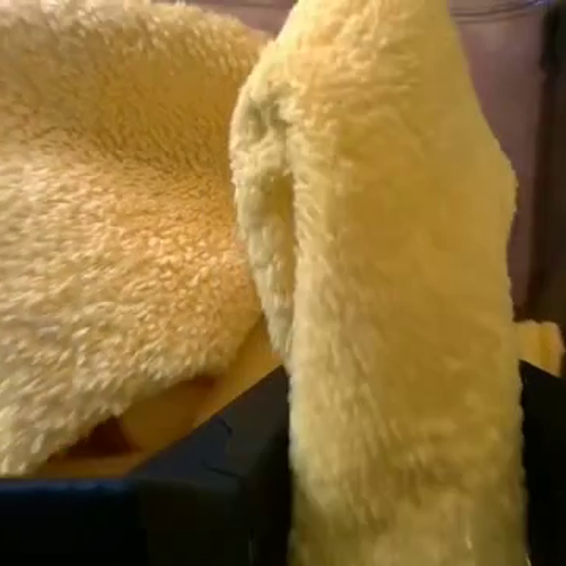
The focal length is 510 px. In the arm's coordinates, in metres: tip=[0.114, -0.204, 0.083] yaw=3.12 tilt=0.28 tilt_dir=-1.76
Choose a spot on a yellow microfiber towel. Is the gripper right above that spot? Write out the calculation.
Yellow microfiber towel: at (385, 486)
Where the gripper would land: (406, 371)
Gap right in the image ≈ -0.009 m
Gap up in the image ≈ -0.007 m
Image right, in the arm's axes = (cos(yaw), sin(yaw)) = (cos(3.12), sin(3.12)) = (-1.000, 0.022)
Image up, in the arm's axes = (-sin(yaw), cos(yaw)) = (-0.022, -1.000)
Move = gap right × image right + gap up × image up = -0.009 × (-1.000, 0.022) + (-0.007) × (-0.022, -1.000) = (0.009, 0.007) m
Goal = tip + move = (0.114, -0.204) + (0.009, 0.007) = (0.123, -0.197) m
Distance to move = √(0.009² + 0.007²) = 0.011 m
Lined up (within 0.02 m)? 0.011 < 0.02, so yes
